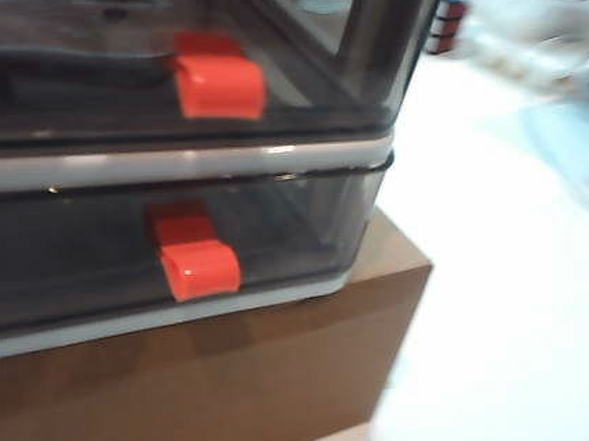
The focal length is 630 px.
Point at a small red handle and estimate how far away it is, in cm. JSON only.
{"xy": [197, 269], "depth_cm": 15.4}
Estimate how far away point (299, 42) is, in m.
0.15
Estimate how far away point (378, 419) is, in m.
0.29
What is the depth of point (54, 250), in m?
0.15
